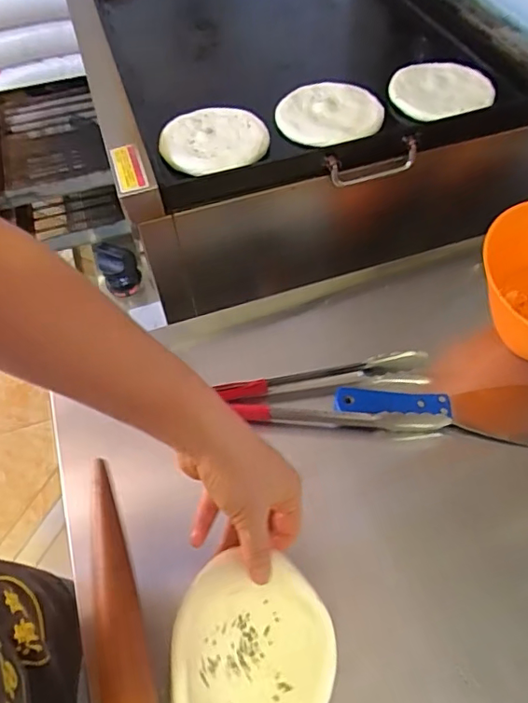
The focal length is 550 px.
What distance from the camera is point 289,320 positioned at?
78.0cm

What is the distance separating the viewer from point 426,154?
657mm

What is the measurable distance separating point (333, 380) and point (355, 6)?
683 millimetres

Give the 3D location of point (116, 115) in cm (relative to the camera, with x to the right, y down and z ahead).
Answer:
(-25.7, -41.1, 95.6)

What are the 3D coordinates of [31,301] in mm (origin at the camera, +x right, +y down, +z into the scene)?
(-134, -29, 316)

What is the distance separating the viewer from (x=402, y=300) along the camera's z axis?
2.606 feet

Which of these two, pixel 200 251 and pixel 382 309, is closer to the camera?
pixel 200 251

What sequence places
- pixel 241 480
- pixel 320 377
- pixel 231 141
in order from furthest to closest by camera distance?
1. pixel 231 141
2. pixel 320 377
3. pixel 241 480

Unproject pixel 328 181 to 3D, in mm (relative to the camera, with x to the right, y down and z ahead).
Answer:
(76, -198, 641)

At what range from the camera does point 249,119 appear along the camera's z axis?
680 mm

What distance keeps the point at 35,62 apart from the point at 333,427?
1647mm

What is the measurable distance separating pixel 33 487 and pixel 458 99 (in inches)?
47.22

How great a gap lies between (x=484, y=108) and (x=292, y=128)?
0.759 ft

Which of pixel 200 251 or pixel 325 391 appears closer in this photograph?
pixel 325 391

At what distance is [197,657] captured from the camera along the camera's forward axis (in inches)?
14.82

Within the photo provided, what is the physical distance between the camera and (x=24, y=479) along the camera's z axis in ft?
4.377

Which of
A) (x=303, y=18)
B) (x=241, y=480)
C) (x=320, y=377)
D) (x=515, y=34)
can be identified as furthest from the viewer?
(x=303, y=18)

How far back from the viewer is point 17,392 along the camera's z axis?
1457mm

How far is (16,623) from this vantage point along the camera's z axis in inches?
19.29

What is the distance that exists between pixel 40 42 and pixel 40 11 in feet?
0.262

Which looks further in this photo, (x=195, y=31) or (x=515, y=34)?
(x=195, y=31)

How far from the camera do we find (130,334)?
0.342 metres

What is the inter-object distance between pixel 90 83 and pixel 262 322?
50.6 cm
